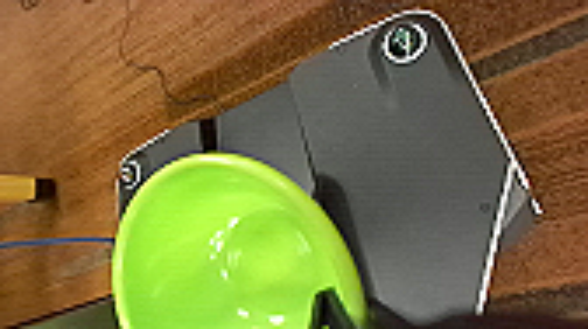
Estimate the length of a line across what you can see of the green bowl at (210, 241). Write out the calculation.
True size ~ 10.0 cm
Edges: (117, 241), (341, 241)
Size in the image = 341 - 117 = 224 px
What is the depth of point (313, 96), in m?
0.47
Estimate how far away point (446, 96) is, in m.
0.39
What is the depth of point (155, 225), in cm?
14.9
